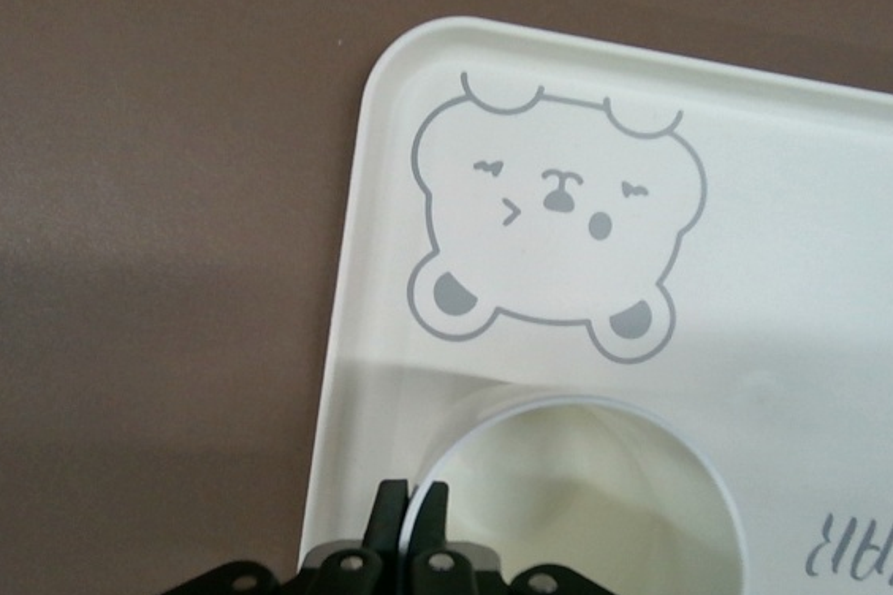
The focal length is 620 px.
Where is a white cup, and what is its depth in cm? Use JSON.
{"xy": [577, 481], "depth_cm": 20.5}
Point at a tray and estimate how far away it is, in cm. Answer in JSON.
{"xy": [724, 265], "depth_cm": 21.6}
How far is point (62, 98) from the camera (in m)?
0.199
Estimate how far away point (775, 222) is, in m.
0.217
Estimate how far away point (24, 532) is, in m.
0.200
